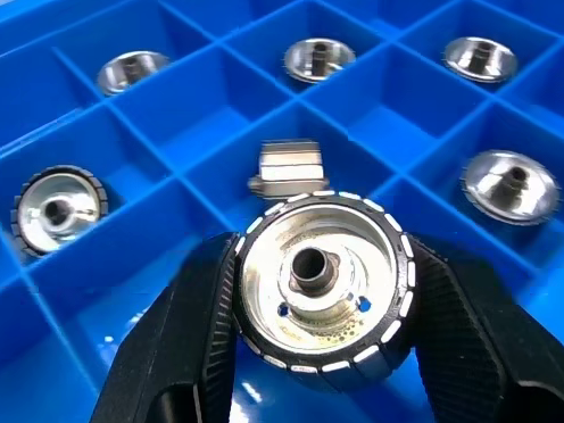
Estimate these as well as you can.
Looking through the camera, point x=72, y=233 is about 16.3 centimeters away.
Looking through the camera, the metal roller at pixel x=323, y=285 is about 8.3 centimeters away.
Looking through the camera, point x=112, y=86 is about 19.8 centimeters away.
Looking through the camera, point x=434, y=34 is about 21.1 centimeters away.
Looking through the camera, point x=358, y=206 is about 9.3 centimeters away.
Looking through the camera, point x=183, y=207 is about 16.5 centimeters away.
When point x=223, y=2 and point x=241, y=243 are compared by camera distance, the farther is point x=223, y=2.
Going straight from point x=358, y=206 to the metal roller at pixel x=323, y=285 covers 1.9 centimeters.
